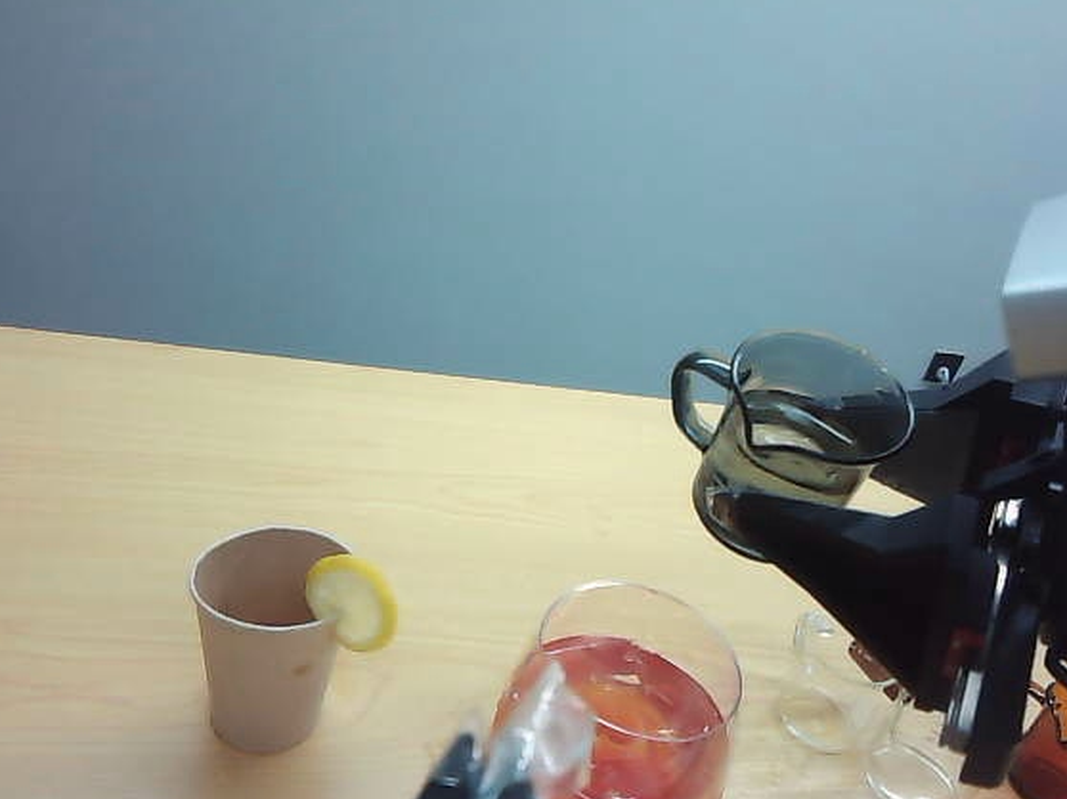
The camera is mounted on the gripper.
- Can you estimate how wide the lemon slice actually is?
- The real width of the lemon slice is roughly 4.9 cm.
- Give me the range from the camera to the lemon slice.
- Along the camera's viewing axis, the lemon slice is 39.4 cm out.
